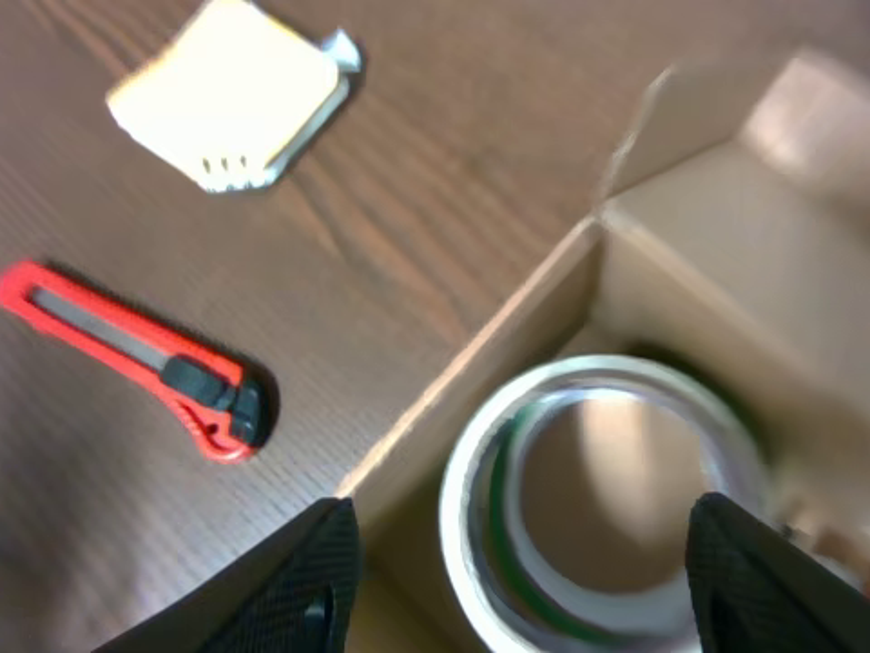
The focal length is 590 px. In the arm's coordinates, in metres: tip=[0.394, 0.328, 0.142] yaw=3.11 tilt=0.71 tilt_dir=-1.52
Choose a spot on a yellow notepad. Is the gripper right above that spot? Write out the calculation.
Yellow notepad: at (225, 102)
Spot straight below the gripper: (546, 513)
Gap right in the picture ≈ -0.142 m
Gap up in the picture ≈ 0.175 m
Picture right, in the arm's axes = (cos(yaw), sin(yaw)) = (cos(3.11), sin(3.11)) = (-1.000, 0.032)
Picture up, in the arm's axes = (-sin(yaw), cos(yaw)) = (-0.032, -1.000)
Move = gap right × picture right + gap up × picture up = -0.142 × (-1.000, 0.032) + 0.175 × (-0.032, -1.000) = (0.136, -0.180) m
New position = tip + move = (0.394, 0.328) + (0.136, -0.180) = (0.530, 0.148) m
Length of the move = √(0.136² + (-0.180)²) = 0.226 m
Lined up (within 0.02 m)? 0.226 ≥ 0.02, so no
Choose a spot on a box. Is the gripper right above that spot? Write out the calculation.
Box: at (769, 254)
Spot straight below the gripper: (546, 513)
Gap right in the picture ≈ 0.069 m
Gap up in the picture ≈ 0.074 m
Picture right, in the arm's axes = (cos(yaw), sin(yaw)) = (cos(3.11), sin(3.11)) = (-1.000, 0.032)
Picture up, in the arm's axes = (-sin(yaw), cos(yaw)) = (-0.032, -1.000)
Move = gap right × picture right + gap up × picture up = 0.069 × (-1.000, 0.032) + 0.074 × (-0.032, -1.000) = (-0.071, -0.072) m
New position = tip + move = (0.394, 0.328) + (-0.071, -0.072) = (0.323, 0.256) m
Length of the move = √((-0.071)² + (-0.072)²) = 0.101 m
Lined up (within 0.02 m)? 0.101 ≥ 0.02, so no
